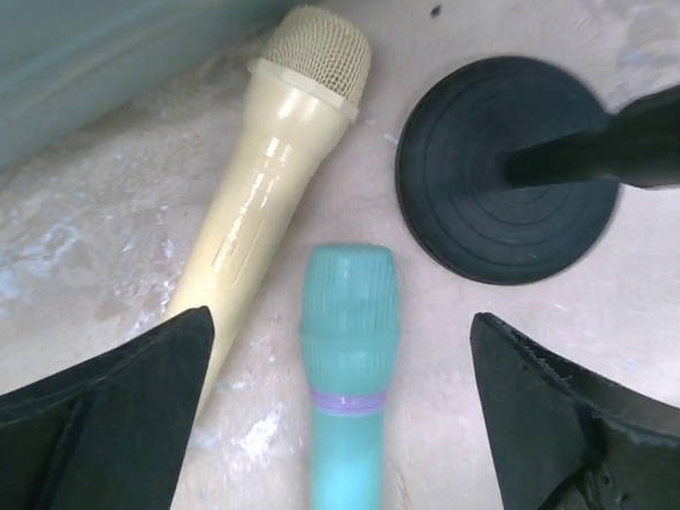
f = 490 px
(1) Sliding a ruler held flat across the picture from its bottom edge upward, which of the tan toy microphone near x=269, y=182 or the teal toy microphone near x=349, y=340 does the ruler reach first?
(A) the teal toy microphone
(B) the tan toy microphone
Solution: A
(2) In a coordinate system for this image where y increases upward, would the tan toy microphone near x=269, y=182 get a lower y value than the teal toy microphone near x=349, y=340?
(A) no
(B) yes
Solution: A
(3) With the camera turning leftward, would whatever is at the centre of the current view leave the shot earlier or later than the pale green case near x=14, y=57?
(A) later
(B) earlier
Solution: B
